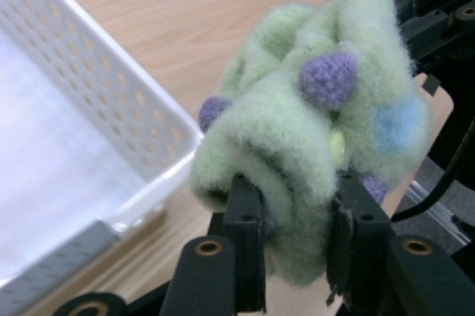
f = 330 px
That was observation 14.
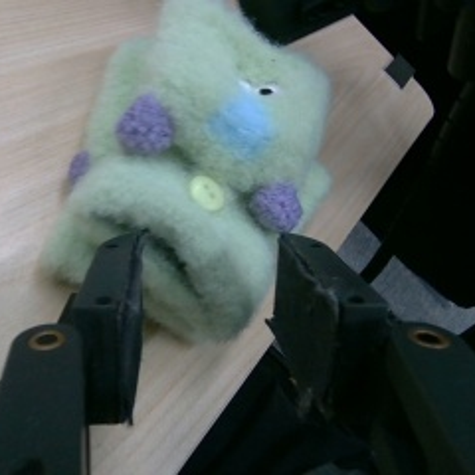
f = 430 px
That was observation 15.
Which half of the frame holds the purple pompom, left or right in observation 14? right
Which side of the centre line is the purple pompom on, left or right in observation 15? left
